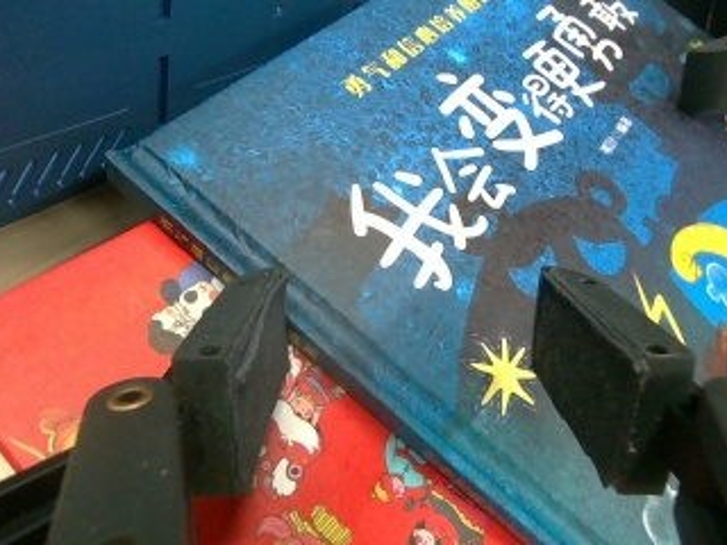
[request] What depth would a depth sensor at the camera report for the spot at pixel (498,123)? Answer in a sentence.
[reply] In this image, the depth of the spot at pixel (498,123) is roughly 14.6 cm.
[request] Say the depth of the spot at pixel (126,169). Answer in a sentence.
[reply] The spot at pixel (126,169) sits 10.3 cm from the camera.
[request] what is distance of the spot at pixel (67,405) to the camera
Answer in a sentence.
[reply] The distance between the lens and the spot at pixel (67,405) is 8.5 cm.
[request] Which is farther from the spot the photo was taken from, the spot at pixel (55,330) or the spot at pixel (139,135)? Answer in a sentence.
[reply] Between the spot at pixel (55,330) and the spot at pixel (139,135), the more distant from the lens is the spot at pixel (139,135).
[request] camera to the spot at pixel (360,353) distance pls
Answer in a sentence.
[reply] The spot at pixel (360,353) sits 9.3 cm from the camera.
